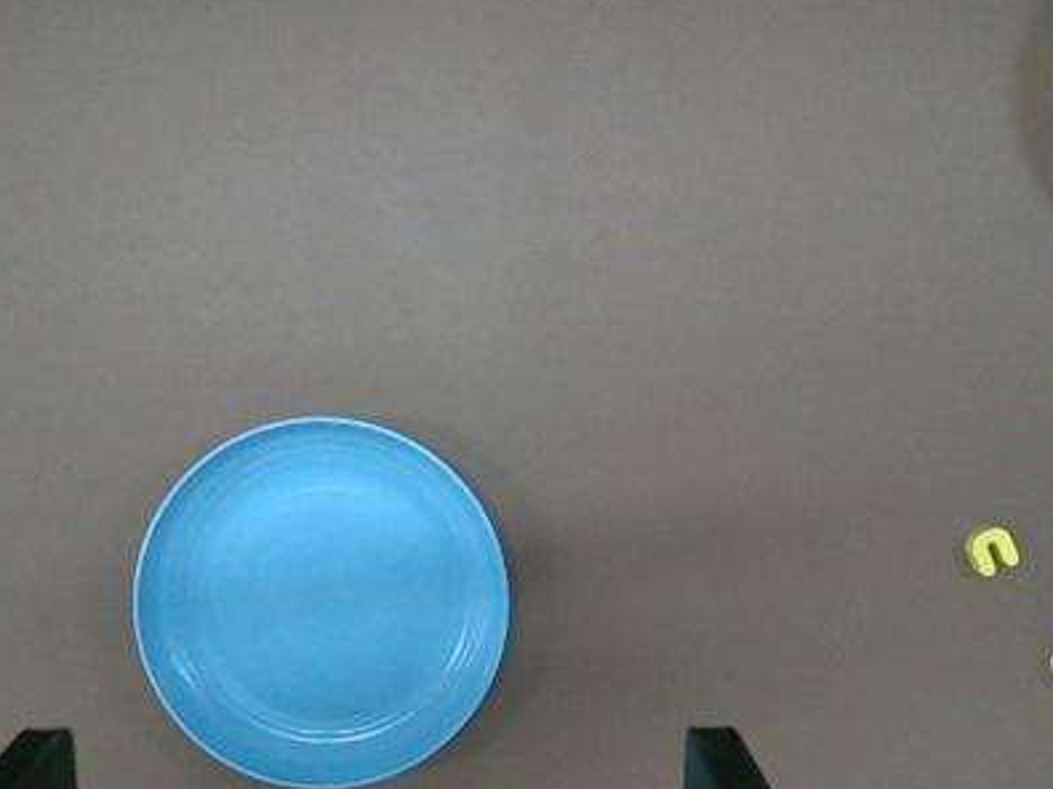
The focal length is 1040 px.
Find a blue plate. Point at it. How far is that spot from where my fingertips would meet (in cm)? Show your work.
Where the fingertips would meet: at (383, 748), depth ~ 16.4 cm
Blue plate: at (318, 587), depth ~ 56.4 cm
Ahead = object depth - fingertip depth = 56.4 - 16.4 = 40.0 cm
Right of the fingertips ~ -6.0 cm
Down from the fingertips ~ 6.3 cm
Straight-line distance = sqrt(ahead**2 + right**2 + down**2) = sqrt(40.0**2 + (-6.0)**2 + 6.3**2) = 40.9 cm
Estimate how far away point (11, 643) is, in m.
0.566
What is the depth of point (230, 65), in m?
0.565
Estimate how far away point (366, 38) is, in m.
0.566
